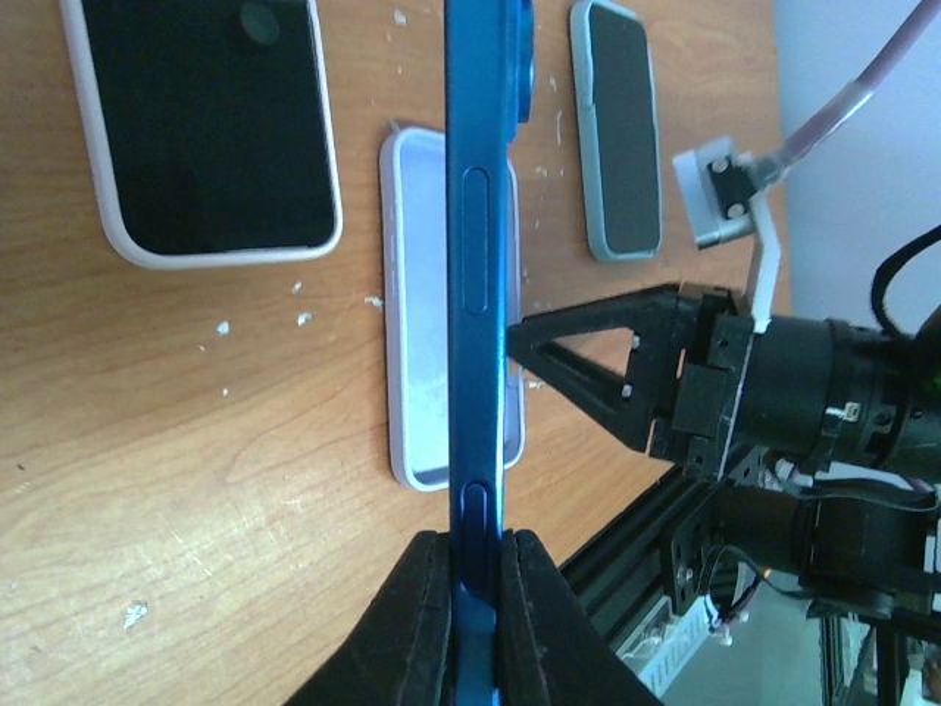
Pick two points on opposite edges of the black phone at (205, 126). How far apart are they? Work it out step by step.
Actual span ≈ 7.7 cm
Opposite edges: (88, 140), (328, 112)
Span in pixels = √((328 − 88)² + (140 − 112)²) = 242 px
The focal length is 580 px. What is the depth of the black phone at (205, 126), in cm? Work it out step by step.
Depth = focal length × actual span / span in pixels = 580 × 7.7 / 242 = 18.5 cm
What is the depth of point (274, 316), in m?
0.203
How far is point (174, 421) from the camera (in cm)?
17.9
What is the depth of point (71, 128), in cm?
15.9
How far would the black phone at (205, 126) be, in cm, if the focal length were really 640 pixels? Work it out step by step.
Depth = focal length × actual span / span in pixels = 640 × 7.7 / 242 = 20.4 cm
